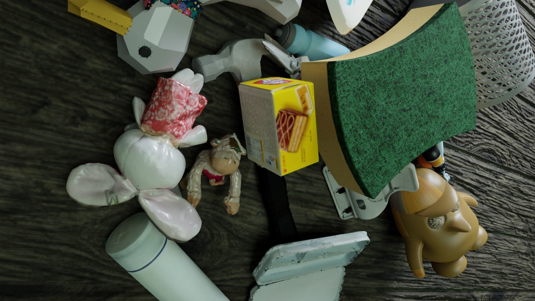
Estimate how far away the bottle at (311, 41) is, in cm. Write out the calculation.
Edge pixels: (276, 29), (338, 56)
Actual size across the line of sight ≈ 9.8 cm
Size in the image = √((338 - 276)² + (56 - 29)²) = 68 px
Focal length ≈ 380 px
Depth = focal length × actual size / size in the image = 380 × 9.8 / 68 = 54.8 cm
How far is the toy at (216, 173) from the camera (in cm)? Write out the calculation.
Edge pixels: (233, 133), (233, 214)
Actual size across the line of sight ≈ 10.6 cm
Size in the image = 214 - 133 = 81 px
Depth = focal length × actual size / size in the image = 380 × 10.6 / 81 = 49.7 cm
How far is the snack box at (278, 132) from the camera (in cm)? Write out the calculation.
Edge pixels: (278, 77), (278, 175)
Actual size across the line of sight ≈ 12.4 cm
Size in the image = 175 - 77 = 98 px
Depth = focal length × actual size / size in the image = 380 × 12.4 / 98 = 48.1 cm
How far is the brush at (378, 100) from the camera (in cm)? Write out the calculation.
Edge pixels: (318, 143), (474, 66)
Actual size across the line of sight ≈ 25.0 cm
Size in the image = √((474 - 318)² + (143 - 66)²) = 174 px
Depth = focal length × actual size / size in the image = 380 × 25.0 / 174 = 54.6 cm
